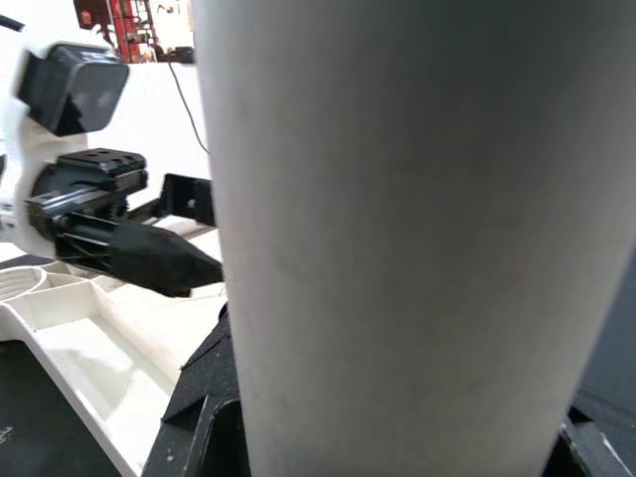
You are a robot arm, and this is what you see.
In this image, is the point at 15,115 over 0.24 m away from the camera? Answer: No
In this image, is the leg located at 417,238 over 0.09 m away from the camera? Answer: No
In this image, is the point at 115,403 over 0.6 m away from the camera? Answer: No
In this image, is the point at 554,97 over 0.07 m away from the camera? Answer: No
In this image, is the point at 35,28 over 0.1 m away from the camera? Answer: Yes
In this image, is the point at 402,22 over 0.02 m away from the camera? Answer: Yes
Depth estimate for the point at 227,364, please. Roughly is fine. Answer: Approx. 0.07 m
